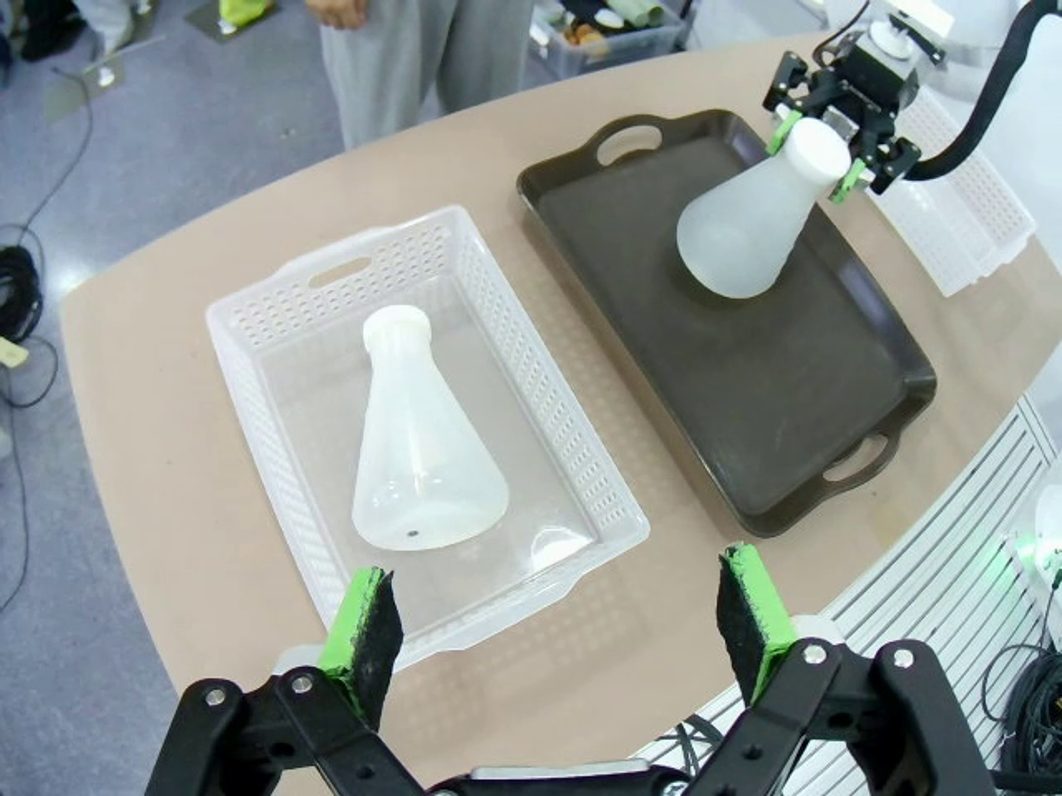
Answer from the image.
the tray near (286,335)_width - 211 mm
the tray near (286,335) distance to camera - 465 mm
